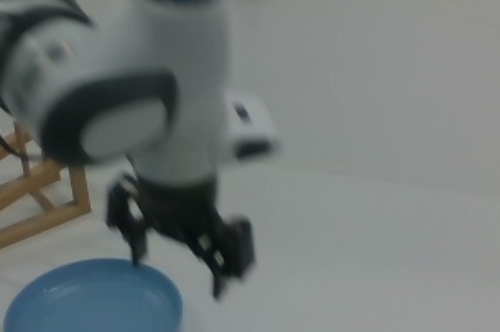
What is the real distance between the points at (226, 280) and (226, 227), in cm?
6.6
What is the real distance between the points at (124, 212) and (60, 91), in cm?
28.3
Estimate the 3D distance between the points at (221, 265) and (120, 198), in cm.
11.3
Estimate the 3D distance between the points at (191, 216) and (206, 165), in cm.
6.2
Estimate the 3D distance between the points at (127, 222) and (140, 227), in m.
0.04
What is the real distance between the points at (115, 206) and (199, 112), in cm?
18.6
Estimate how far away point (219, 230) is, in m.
0.90
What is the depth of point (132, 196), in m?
0.94
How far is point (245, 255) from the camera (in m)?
0.91
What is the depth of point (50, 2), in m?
0.78
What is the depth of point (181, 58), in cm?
74.5
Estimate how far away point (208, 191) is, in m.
0.87
